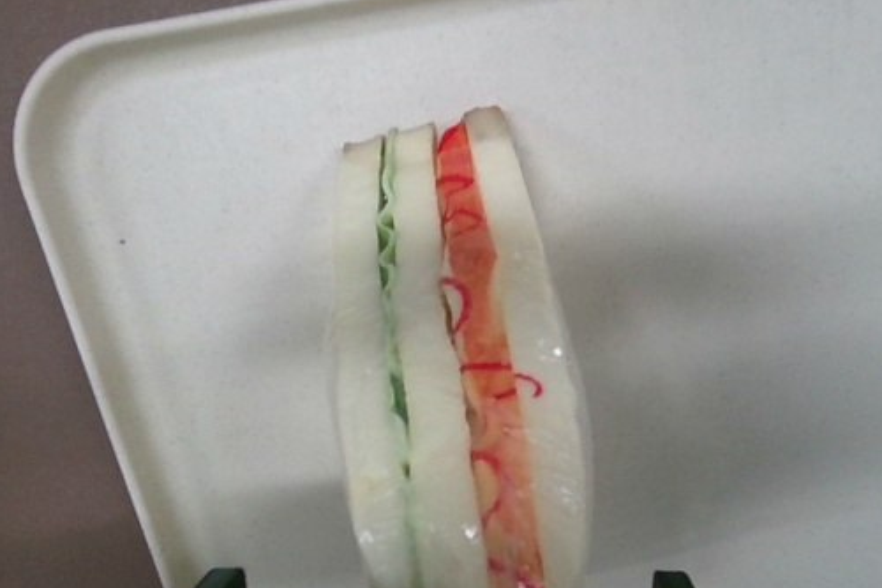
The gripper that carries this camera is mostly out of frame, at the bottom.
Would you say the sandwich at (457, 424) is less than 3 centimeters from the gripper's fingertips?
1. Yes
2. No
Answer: 2.
